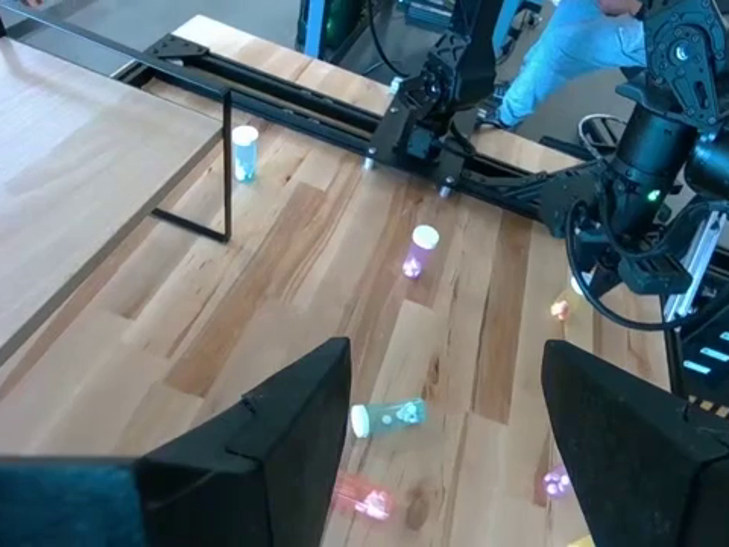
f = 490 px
How far do I need to slide sideways to line up with the green bottle located at (385,417)? Roughly is fine.
About 3 centimeters left, I think.

How far in the gripper's pointing direction does the green bottle located at (385,417) lie beyond the fingertips? Roughly is fine.
Approx. 27 centimeters.

how far is the green bottle located at (385,417) off the gripper line vertically in the hand cam
Roughly is fine.
Estimate: 21 centimeters down.

